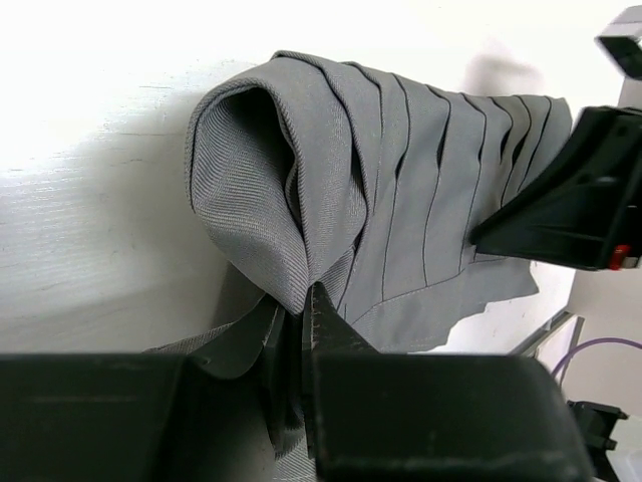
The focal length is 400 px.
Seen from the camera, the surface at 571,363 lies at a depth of 0.789 m.
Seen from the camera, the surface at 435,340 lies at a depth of 0.306 m.
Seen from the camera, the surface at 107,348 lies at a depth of 0.173 m.
